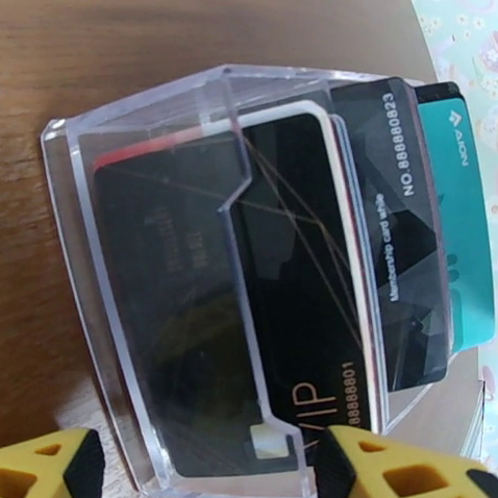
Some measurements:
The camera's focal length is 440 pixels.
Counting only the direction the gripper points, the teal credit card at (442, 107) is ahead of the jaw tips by 2.6 inches.
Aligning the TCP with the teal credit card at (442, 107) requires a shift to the right.
